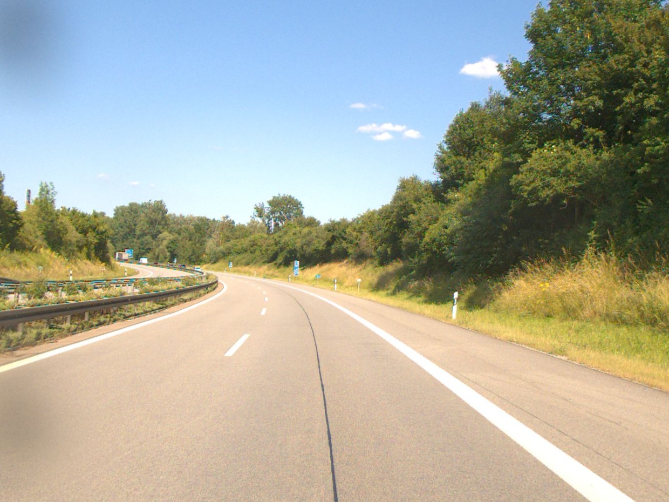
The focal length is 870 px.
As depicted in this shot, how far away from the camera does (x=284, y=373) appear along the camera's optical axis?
13.6 metres

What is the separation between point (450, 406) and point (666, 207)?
22436mm

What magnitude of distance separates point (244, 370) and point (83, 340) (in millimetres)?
7529

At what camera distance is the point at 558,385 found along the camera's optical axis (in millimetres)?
12212

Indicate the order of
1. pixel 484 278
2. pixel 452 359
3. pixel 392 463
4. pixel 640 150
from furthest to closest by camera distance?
pixel 484 278 > pixel 640 150 > pixel 452 359 > pixel 392 463

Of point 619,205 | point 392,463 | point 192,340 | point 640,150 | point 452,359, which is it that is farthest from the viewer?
point 619,205

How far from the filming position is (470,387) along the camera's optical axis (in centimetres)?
1195

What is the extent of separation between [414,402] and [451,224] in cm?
3602

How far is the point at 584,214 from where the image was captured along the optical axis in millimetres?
38100

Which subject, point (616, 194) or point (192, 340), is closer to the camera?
point (192, 340)

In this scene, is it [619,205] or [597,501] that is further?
[619,205]

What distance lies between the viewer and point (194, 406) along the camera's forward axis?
10266mm

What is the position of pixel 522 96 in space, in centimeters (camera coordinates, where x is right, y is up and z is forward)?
(848, 663, 3945)

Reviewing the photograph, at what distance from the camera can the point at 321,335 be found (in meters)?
22.5

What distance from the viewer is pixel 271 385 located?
1216 cm

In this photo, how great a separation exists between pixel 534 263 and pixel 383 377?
28.6 meters

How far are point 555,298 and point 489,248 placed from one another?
47.3ft

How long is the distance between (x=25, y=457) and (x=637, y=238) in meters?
25.5

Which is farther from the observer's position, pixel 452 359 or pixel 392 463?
pixel 452 359

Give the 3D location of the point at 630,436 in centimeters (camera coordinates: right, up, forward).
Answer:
(285, -170, 832)

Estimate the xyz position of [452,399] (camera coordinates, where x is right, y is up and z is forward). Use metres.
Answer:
(1.49, -1.77, 10.89)

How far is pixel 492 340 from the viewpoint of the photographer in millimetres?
20664

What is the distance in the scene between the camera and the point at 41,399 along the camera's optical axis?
1080 centimetres
